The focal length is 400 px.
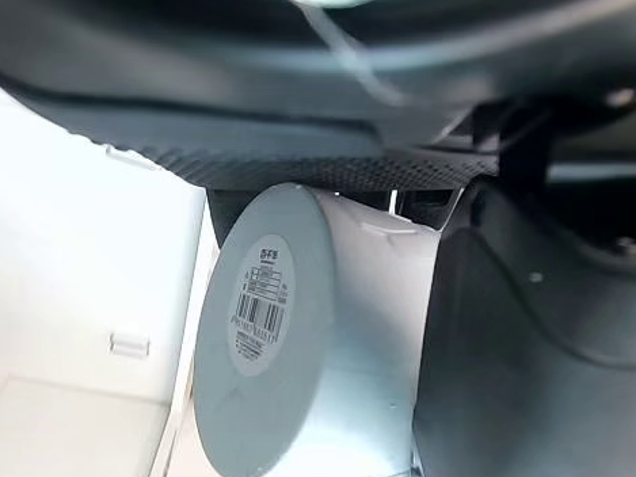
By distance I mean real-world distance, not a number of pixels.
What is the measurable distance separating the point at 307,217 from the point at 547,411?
52mm

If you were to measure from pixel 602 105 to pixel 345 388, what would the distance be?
0.053m

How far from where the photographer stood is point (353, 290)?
0.070m

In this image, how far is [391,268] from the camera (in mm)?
77

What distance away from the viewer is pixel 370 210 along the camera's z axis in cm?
9.1

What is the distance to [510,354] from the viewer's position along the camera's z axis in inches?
1.96

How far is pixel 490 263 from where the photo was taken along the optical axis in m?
0.053

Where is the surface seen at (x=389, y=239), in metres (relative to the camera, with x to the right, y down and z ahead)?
(0.015, 0.000, 0.082)

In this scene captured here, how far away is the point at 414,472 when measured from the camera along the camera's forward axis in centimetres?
7.0

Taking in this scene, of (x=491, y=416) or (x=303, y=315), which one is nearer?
(x=491, y=416)

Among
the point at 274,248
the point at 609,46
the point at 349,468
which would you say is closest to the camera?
the point at 609,46

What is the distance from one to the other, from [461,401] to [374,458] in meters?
0.020

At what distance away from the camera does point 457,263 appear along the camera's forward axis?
0.060 m

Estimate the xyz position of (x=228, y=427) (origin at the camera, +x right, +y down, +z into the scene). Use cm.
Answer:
(-1.9, 4.0, 8.3)

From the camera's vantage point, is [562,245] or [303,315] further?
[303,315]

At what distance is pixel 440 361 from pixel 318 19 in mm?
51

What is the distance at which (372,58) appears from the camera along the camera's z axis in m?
0.048

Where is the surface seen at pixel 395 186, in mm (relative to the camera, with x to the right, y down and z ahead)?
(17, -11, 92)

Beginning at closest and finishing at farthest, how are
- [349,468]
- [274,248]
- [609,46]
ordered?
[609,46] → [349,468] → [274,248]

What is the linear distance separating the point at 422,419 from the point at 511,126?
49 mm

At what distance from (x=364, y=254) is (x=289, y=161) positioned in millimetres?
23

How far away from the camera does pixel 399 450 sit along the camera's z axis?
0.222ft
